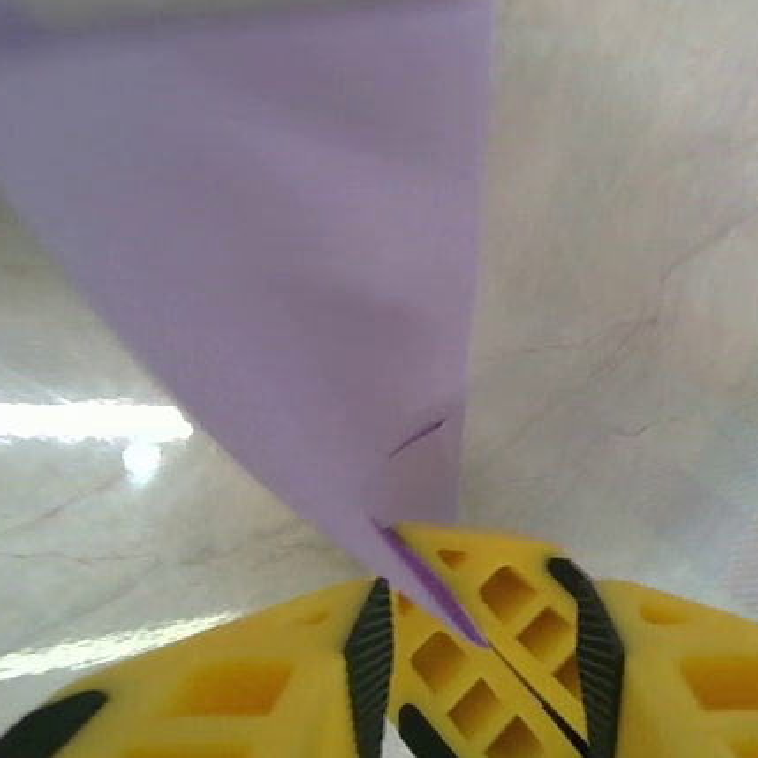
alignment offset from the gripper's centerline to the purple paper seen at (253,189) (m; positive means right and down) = -0.040, -0.045
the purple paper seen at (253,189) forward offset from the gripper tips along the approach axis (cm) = 5.4
